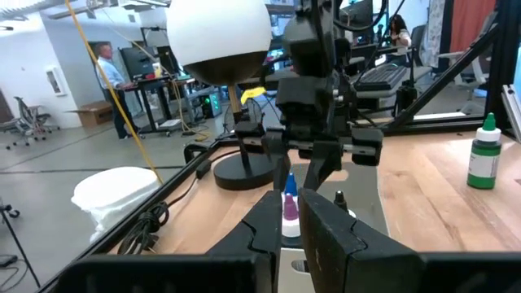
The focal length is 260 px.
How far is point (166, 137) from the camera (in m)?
3.91
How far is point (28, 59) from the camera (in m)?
4.61
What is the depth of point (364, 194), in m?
0.40
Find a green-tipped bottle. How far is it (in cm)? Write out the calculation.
Pixel: (485, 151)
Edges: (479, 188), (492, 113)
Apparent span = sqrt((492 - 479)**2 + (188 - 113)**2) = 76 px
Actual span ~ 12.0 cm
Distance = focal length * actual span / apparent span = 260 * 12.0 / 76 = 41.1 cm
